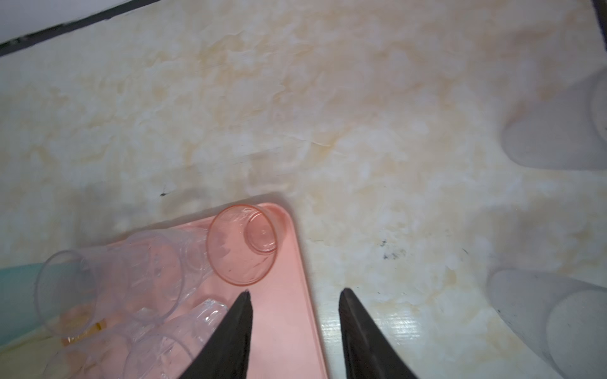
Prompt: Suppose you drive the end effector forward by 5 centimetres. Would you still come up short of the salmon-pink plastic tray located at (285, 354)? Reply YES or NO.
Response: YES

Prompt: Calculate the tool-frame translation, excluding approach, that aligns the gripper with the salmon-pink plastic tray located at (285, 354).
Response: 1.0 centimetres to the left, 21.6 centimetres down

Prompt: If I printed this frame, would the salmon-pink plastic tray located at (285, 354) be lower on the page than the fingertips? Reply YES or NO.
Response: YES

